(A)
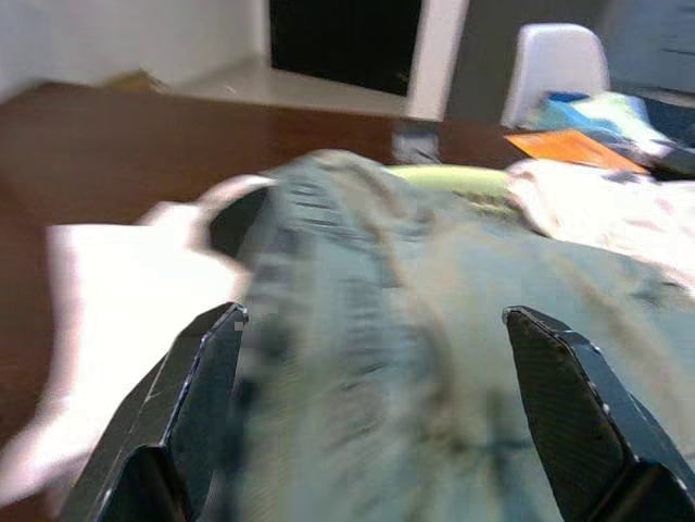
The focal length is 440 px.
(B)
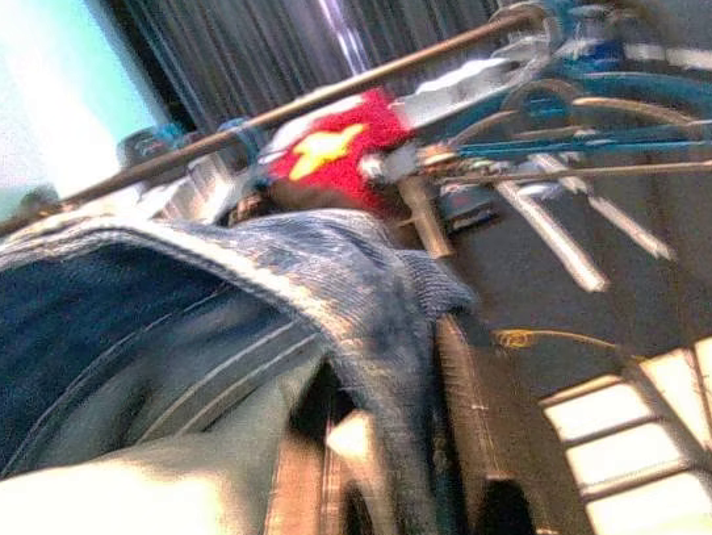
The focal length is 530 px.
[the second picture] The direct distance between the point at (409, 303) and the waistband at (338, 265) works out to 1.3 cm.
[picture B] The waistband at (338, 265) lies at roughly 8.6 cm from the camera.
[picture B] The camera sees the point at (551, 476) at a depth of 6.6 cm.
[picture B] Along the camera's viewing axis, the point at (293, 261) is 8.7 cm out.
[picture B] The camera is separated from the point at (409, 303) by 8.7 cm.
